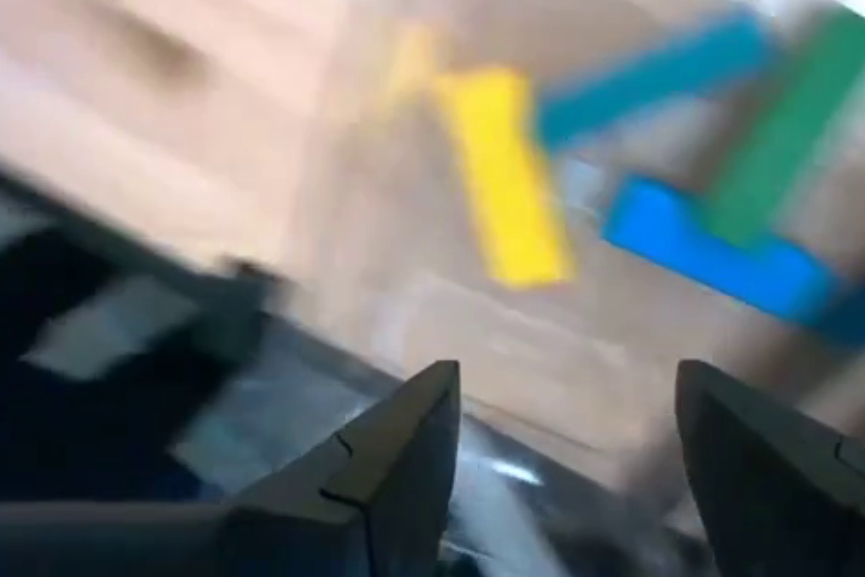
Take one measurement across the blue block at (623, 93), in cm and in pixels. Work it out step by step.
True span: about 7.3 cm
Edges: (537, 133), (767, 29)
Span in pixels = sqrt((767 - 537)^2 + (133 - 29)^2) = 252 px
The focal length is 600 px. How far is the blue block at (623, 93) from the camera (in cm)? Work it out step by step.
Depth = focal length * true span / span in pixels = 600 * 7.3 / 252 = 17.4 cm
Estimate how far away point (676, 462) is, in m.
0.27
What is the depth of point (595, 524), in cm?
27.9
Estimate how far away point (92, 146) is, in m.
0.24
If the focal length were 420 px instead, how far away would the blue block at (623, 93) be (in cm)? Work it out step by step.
Depth = focal length * true span / span in pixels = 420 * 7.3 / 252 = 12.2 cm
